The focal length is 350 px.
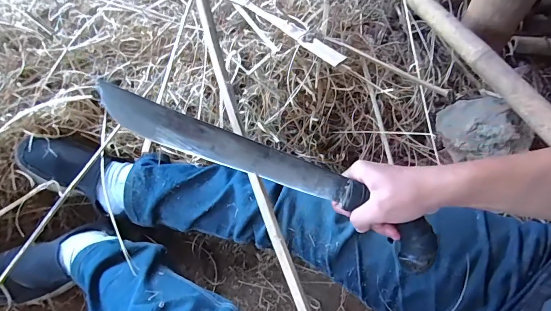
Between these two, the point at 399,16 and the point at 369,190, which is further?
the point at 399,16

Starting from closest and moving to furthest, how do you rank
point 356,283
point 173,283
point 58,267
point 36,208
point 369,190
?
1. point 369,190
2. point 356,283
3. point 173,283
4. point 58,267
5. point 36,208

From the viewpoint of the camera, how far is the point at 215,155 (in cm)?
36.2

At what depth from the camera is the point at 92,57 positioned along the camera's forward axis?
0.693m

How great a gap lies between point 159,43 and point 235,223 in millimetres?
402

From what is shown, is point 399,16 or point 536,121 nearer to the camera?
point 536,121

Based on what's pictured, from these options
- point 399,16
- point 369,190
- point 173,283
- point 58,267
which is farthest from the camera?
point 399,16

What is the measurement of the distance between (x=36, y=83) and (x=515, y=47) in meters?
1.039

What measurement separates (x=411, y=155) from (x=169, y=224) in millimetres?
492

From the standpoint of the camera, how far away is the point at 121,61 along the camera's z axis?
2.268 ft

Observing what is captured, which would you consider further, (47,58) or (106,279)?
(47,58)

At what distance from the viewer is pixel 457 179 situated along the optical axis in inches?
13.25

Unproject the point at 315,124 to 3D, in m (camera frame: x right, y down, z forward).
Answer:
(0.078, -0.062, 0.688)

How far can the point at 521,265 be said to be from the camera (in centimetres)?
40.0

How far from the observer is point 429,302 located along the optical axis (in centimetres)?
43.0

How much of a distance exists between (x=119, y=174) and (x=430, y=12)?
2.219 ft

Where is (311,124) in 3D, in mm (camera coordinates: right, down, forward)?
(71, -61, 685)

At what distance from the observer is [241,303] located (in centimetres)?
64.9

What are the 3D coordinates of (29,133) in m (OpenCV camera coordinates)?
(-0.442, -0.039, 0.627)

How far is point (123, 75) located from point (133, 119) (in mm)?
380

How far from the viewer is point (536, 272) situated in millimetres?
397

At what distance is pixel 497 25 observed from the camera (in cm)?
70.2

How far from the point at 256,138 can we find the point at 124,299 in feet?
1.125
